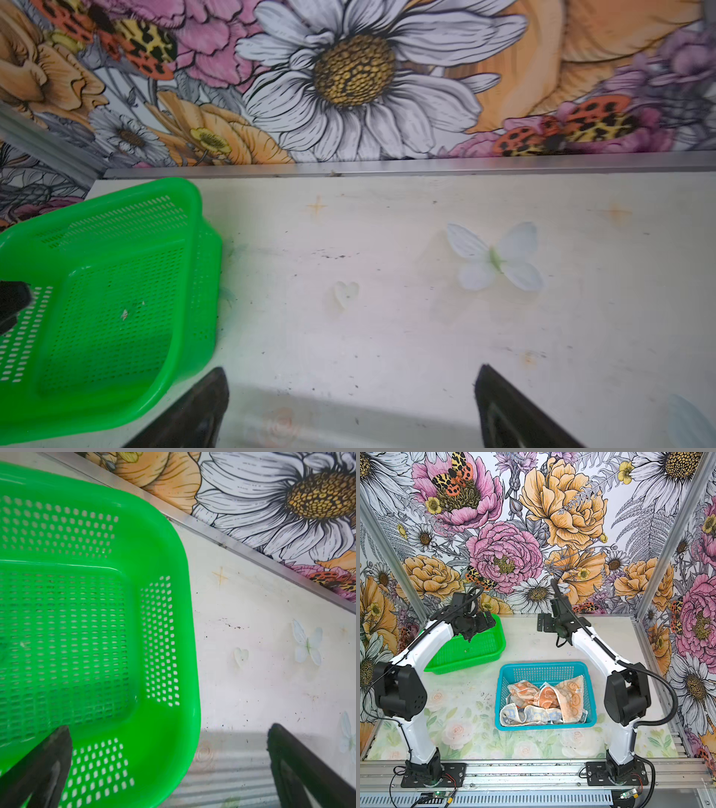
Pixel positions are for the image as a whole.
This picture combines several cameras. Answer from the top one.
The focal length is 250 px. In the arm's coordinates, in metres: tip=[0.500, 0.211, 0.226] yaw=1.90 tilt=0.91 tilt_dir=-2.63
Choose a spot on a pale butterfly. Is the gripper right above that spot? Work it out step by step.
Pale butterfly: at (495, 257)
Where the gripper would land: (391, 365)
Offset right in the picture ~ 0.131 m
Offset up in the picture ~ 0.109 m
Picture right, in the arm's axes = (cos(yaw), sin(yaw)) = (cos(1.90), sin(1.90)) = (-0.323, 0.946)
Picture up, in the arm's axes = (-sin(yaw), cos(yaw)) = (-0.946, -0.323)
Move = offset right * picture right + offset up * picture up = 0.131 * (-0.323, 0.946) + 0.109 * (-0.946, -0.323) = (-0.145, 0.089) m
Goal = tip + move = (0.500, 0.211) + (-0.145, 0.089) = (0.355, 0.300) m
Length of the move = sqrt((-0.145)**2 + 0.089**2) = 0.170 m
Lined up (within 0.02 m)? 0.170 >= 0.02, so no
